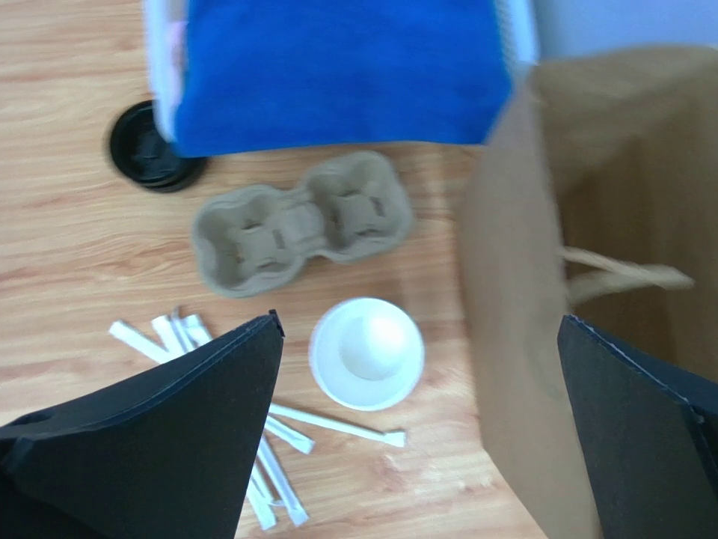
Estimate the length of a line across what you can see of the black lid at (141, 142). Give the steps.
True size: about 9.5 cm
Opposite edges: (118, 118), (184, 187)
Size in pixels = sqrt((184 - 118)^2 + (187 - 118)^2) = 95 px
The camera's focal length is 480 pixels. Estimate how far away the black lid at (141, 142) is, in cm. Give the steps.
Distance from the camera = focal length * true size / size in pixels = 480 * 9.5 / 95 = 48.0 cm
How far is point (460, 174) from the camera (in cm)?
55.0
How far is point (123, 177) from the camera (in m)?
0.484
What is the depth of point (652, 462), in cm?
8.8
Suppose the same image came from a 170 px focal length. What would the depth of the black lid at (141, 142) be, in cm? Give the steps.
Distance from the camera = focal length * true size / size in pixels = 170 * 9.5 / 95 = 17.0 cm
